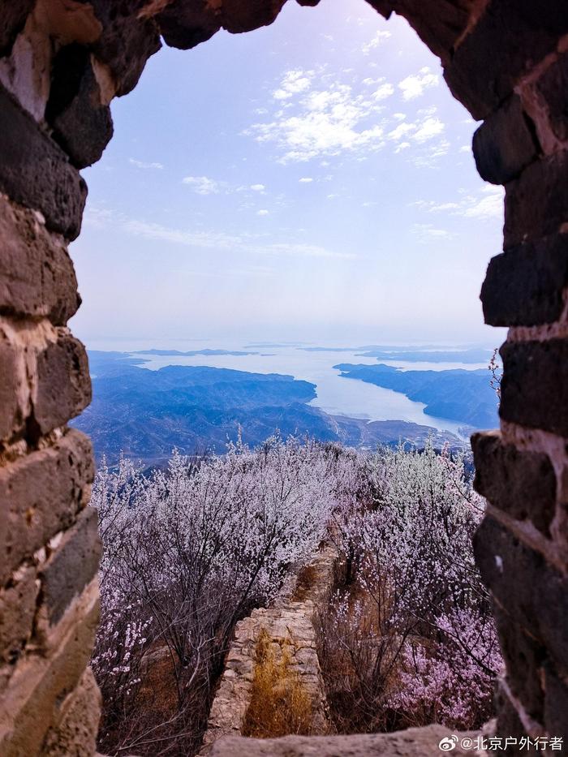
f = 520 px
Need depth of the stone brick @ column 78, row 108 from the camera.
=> From where the picture was taken, the stone brick @ column 78, row 108 is about 86.0 centimeters away.
